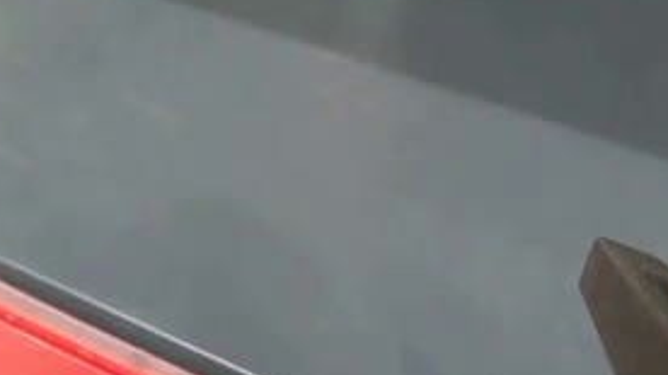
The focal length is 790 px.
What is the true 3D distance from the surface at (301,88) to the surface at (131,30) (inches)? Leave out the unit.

2.8

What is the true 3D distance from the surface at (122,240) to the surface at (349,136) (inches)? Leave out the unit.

3.6

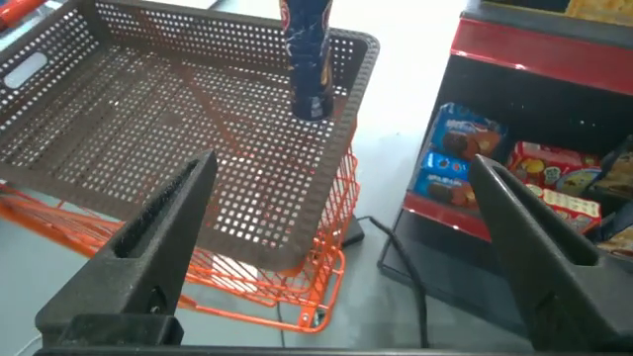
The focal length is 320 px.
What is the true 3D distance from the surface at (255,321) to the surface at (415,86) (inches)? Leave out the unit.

47.5

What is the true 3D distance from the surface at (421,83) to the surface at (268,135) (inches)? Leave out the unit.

49.7

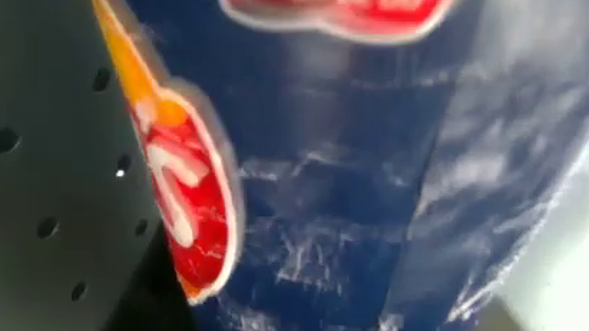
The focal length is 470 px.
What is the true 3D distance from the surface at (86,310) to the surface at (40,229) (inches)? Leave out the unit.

1.2

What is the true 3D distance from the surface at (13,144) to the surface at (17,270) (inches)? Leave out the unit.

1.0

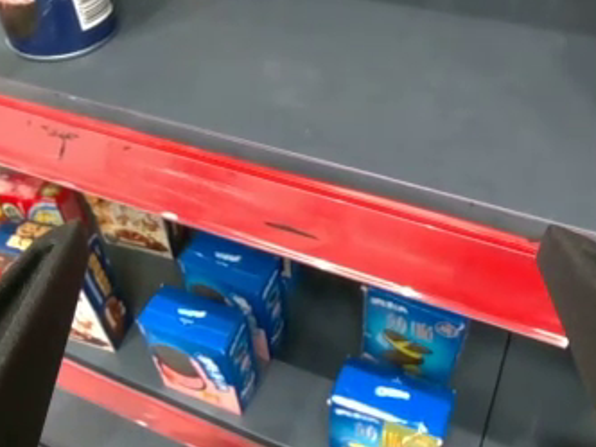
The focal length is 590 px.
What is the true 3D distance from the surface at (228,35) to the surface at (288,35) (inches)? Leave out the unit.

1.3

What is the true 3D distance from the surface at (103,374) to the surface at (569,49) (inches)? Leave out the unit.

21.2

